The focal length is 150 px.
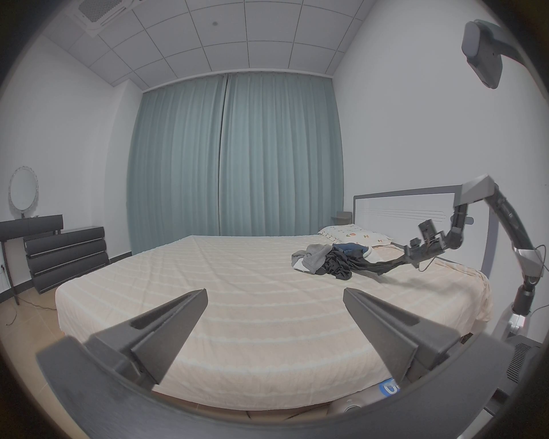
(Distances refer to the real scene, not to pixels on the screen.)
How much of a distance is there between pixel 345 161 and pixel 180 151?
2.30 metres

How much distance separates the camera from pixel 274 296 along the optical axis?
50.1 centimetres

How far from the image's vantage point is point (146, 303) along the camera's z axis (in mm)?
373

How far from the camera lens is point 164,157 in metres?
1.75

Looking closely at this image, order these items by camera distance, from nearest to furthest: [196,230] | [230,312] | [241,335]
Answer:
[241,335]
[230,312]
[196,230]

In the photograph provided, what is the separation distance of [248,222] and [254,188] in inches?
17.62

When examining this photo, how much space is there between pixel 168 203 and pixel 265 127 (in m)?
1.71

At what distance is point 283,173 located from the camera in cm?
189.0

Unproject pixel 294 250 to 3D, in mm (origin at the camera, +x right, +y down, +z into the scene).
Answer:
(149, 230, 1084)

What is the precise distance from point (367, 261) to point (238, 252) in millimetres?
811

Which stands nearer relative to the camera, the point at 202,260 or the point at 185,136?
the point at 202,260

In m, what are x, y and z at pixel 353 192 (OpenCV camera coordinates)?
(0.996, -0.336, 1.712)

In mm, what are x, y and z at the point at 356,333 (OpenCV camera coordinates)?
(213, 296, 295)

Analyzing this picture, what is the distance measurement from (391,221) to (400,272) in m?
0.63

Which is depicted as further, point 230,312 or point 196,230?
point 196,230

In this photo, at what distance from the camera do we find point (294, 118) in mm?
1831

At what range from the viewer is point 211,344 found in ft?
0.89

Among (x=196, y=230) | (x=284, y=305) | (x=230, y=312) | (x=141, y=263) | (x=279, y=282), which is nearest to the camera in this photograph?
(x=230, y=312)

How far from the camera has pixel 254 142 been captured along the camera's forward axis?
182.7 centimetres

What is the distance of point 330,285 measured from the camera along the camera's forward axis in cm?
56.5

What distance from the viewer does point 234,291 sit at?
0.53m

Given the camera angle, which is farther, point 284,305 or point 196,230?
point 196,230

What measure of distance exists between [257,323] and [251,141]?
199.2 centimetres
